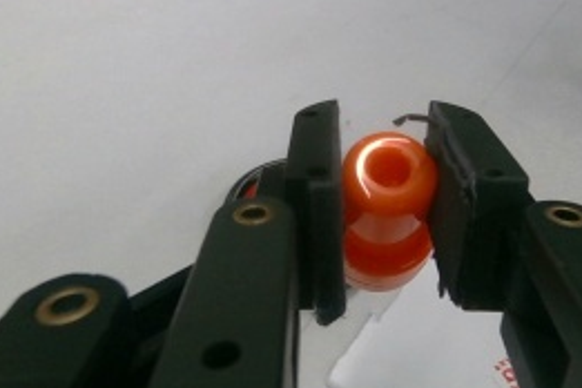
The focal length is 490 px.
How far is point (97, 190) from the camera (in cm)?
21.3
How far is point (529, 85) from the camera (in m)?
0.33
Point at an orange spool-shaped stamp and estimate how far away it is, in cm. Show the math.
Location: (391, 177)
Edges: (390, 132), (390, 288)
Span in the image = 288 - 132 = 156 px
Physical span ≈ 3.5 cm
Distance from the camera = focal length * physical span / span in the image = 490 * 3.5 / 156 = 11.0 cm
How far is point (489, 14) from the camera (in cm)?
37.7
